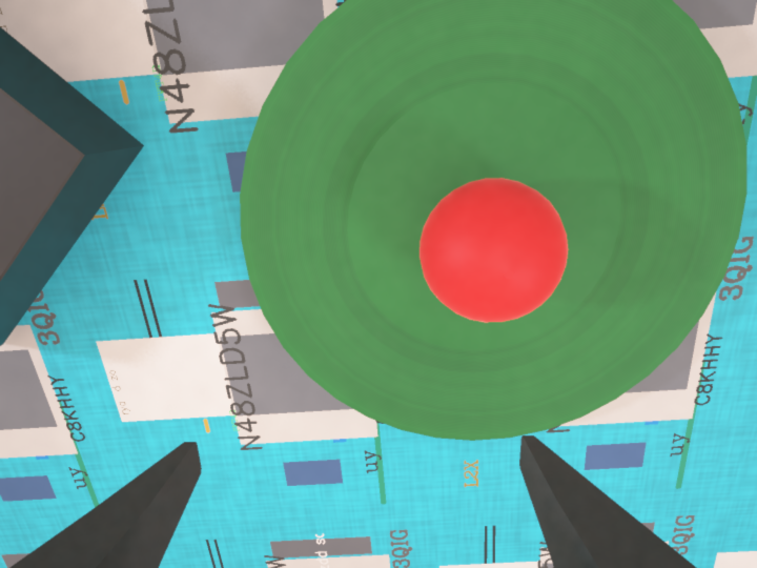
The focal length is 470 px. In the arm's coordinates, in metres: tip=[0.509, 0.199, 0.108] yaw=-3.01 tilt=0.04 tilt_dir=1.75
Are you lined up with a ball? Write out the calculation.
Ball: pixel (493, 249)
Going straight down, the gripper lands at: (370, 289)
Error right in the picture: about 0.053 m
Error up in the picture: about 0.040 m
Picture right, in the arm's axes = (cos(yaw), sin(yaw)) = (cos(-3.01), sin(-3.01)) = (-0.991, -0.131)
Picture up, in the arm's axes = (-sin(yaw), cos(yaw)) = (0.131, -0.991)
Move = error right * picture right + error up * picture up = 0.053 * (-0.991, -0.131) + 0.040 * (0.131, -0.991) = (-0.047, -0.047) m
Target = tip + move = (0.509, 0.199) + (-0.047, -0.047) = (0.462, 0.152) m
Distance to move = sqrt((-0.047)^2 + (-0.047)^2) = 0.066 m
Lined up (within 0.02 m)? 0.066 >= 0.02, so no
